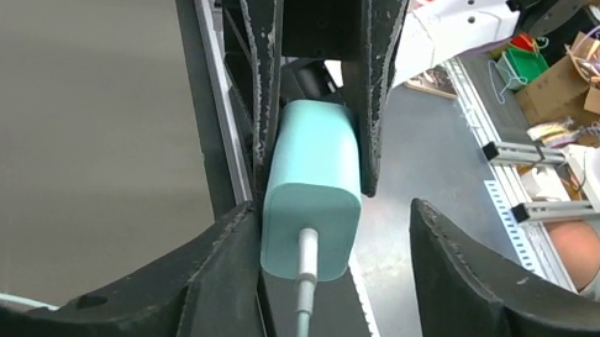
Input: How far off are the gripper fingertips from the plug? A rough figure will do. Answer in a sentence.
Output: The straight-line distance between the gripper tips and the plug is 2 cm.
